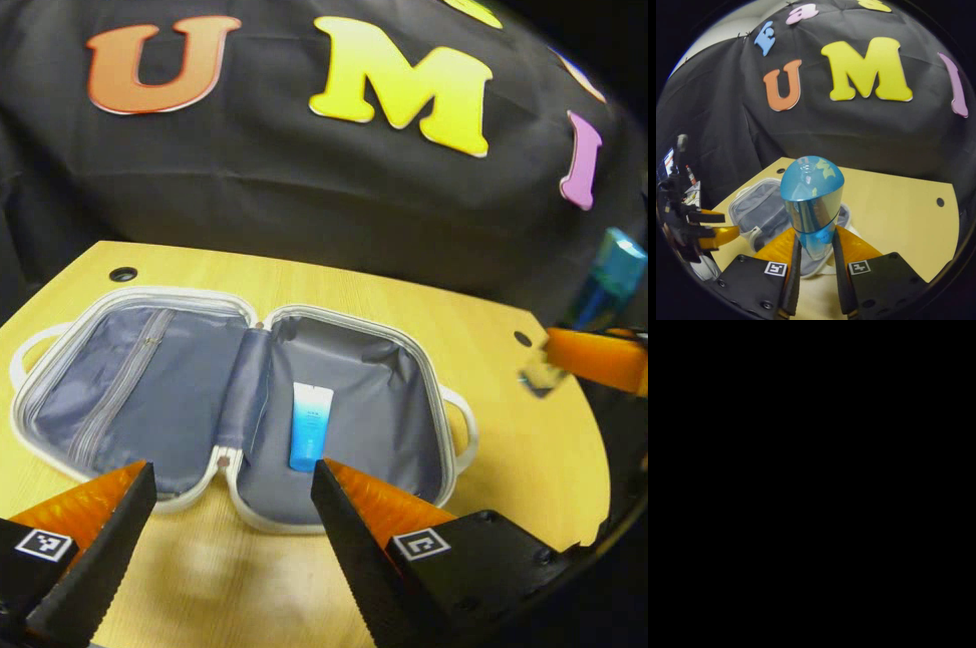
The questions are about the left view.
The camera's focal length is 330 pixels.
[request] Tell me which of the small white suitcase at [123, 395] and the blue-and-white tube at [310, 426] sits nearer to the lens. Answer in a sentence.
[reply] In this photo, of the small white suitcase at [123, 395] and the blue-and-white tube at [310, 426], the one closer to the camera is the small white suitcase.
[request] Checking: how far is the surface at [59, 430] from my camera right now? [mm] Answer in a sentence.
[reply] The estimated depth of the surface at [59, 430] from the camera is 188 mm.
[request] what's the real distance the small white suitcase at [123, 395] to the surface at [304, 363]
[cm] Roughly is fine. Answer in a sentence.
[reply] The small white suitcase at [123, 395] and the surface at [304, 363] sit about 22 cm from each other.
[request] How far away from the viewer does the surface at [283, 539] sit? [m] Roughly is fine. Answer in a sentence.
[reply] The camera sees the surface at [283, 539] at a depth of 0.22 m.
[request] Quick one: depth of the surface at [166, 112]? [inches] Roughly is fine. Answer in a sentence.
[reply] In this image, the depth of the surface at [166, 112] is roughly 15 in.
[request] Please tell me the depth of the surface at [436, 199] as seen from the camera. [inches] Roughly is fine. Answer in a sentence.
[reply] Seen from the camera, the surface at [436, 199] lies at a depth of 22 in.
